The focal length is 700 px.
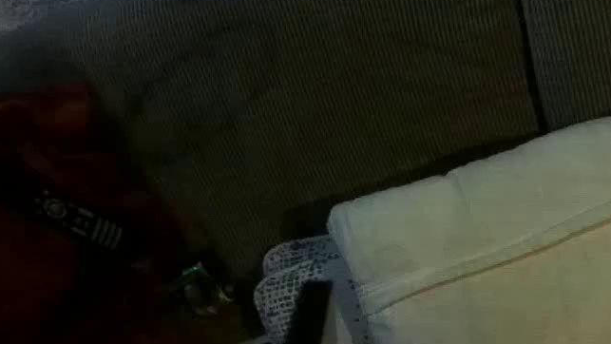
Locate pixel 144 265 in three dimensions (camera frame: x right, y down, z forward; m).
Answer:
(-0.201, 0.121, 0.914)

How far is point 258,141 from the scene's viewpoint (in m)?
0.86

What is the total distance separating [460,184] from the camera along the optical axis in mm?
597

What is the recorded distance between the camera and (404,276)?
58.1 cm

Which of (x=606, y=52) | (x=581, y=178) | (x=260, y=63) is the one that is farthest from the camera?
(x=260, y=63)

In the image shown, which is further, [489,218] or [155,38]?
[155,38]

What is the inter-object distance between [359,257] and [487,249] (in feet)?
0.36

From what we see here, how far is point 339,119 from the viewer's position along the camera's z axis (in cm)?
81.2

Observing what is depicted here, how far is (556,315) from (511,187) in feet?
0.37

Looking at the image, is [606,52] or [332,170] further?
[332,170]

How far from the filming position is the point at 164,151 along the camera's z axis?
89.1cm

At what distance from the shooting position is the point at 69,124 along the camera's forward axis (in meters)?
0.88

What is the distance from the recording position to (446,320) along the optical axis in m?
0.57

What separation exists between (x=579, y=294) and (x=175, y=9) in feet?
1.83

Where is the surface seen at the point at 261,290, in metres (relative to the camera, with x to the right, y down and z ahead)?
(-0.050, 0.139, 0.821)

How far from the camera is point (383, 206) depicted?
60.5cm

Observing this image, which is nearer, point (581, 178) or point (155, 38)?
point (581, 178)

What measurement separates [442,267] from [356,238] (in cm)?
7.9

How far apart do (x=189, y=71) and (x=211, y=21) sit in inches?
2.54

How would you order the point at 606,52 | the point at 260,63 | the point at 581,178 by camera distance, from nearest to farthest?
the point at 581,178, the point at 606,52, the point at 260,63

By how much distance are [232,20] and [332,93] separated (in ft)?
0.46

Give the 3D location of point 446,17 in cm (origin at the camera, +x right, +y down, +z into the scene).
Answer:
(14.8, -16.2, 73.3)

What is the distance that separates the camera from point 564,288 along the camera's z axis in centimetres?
54.2
